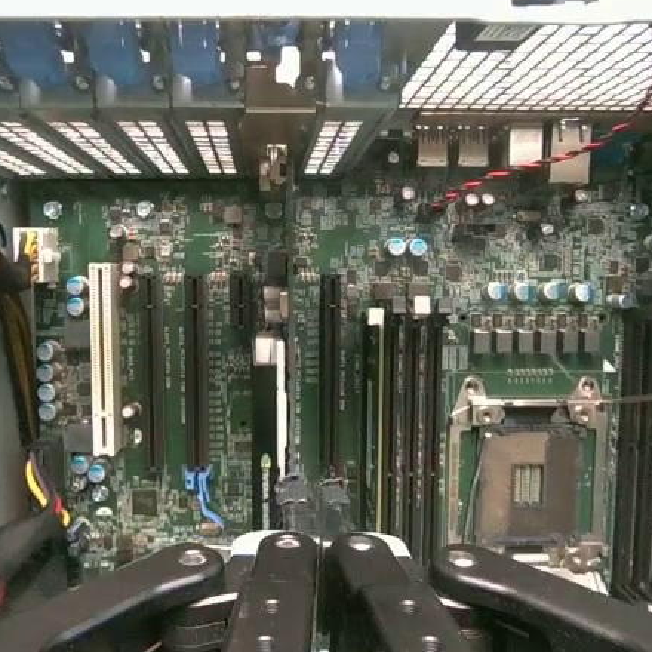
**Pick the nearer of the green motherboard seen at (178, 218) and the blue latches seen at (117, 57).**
the blue latches

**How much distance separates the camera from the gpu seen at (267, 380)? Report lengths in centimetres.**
The gpu seen at (267, 380) sits about 20cm away.

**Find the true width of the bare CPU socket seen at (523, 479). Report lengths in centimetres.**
Around 5cm, I'd say.

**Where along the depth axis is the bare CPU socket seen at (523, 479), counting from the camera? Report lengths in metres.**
I'd say 0.28m.

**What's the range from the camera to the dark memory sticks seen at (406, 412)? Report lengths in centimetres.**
Roughly 27cm.

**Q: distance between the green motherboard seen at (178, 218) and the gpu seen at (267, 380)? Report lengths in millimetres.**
Roughly 104mm.

